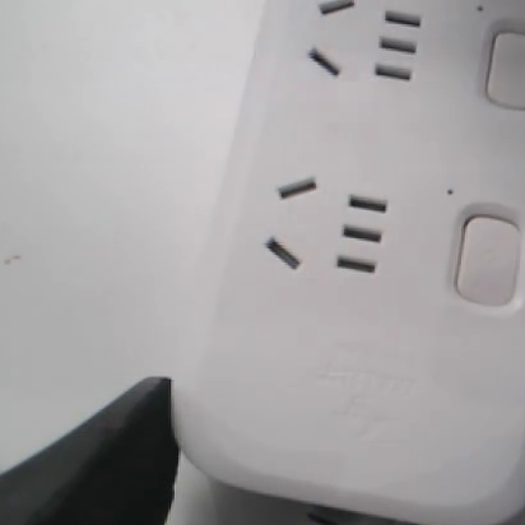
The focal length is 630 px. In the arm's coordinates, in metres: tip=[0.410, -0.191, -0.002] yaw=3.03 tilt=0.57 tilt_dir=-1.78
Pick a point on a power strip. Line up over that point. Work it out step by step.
Power strip: pixel (367, 370)
Going straight down, the gripper lands at: (364, 444)
Gap right in the image ≈ 0.000 m
Gap up in the image ≈ 0.013 m
Image right, in the arm's axes = (cos(yaw), sin(yaw)) = (cos(3.03), sin(3.03)) = (-0.994, 0.111)
Image up, in the arm's axes = (-sin(yaw), cos(yaw)) = (-0.111, -0.994)
Move = gap right × image right + gap up × image up = 0.000 × (-0.994, 0.111) + 0.013 × (-0.111, -0.994) = (-0.001, -0.013) m
New position = tip + move = (0.410, -0.191) + (-0.001, -0.013) = (0.409, -0.204) m
Distance to move = √((-0.001)² + (-0.013)²) = 0.013 m
Lined up before the move (within 0.02 m)? 0.013 < 0.02, so yes
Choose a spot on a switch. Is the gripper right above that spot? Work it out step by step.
Switch: pixel (489, 251)
Going straight down, the gripper lands at: (364, 444)
Gap right in the image ≈ 0.022 m
Gap up in the image ≈ 0.035 m
Image right, in the arm's axes = (cos(yaw), sin(yaw)) = (cos(3.03), sin(3.03)) = (-0.994, 0.111)
Image up, in the arm's axes = (-sin(yaw), cos(yaw)) = (-0.111, -0.994)
Move = gap right × image right + gap up × image up = 0.022 × (-0.994, 0.111) + 0.035 × (-0.111, -0.994) = (-0.026, -0.032) m
New position = tip + move = (0.410, -0.191) + (-0.026, -0.032) = (0.384, -0.223) m
Distance to move = √((-0.026)² + (-0.032)²) = 0.041 m
Lined up (within 0.02 m)? 0.041 ≥ 0.02, so no
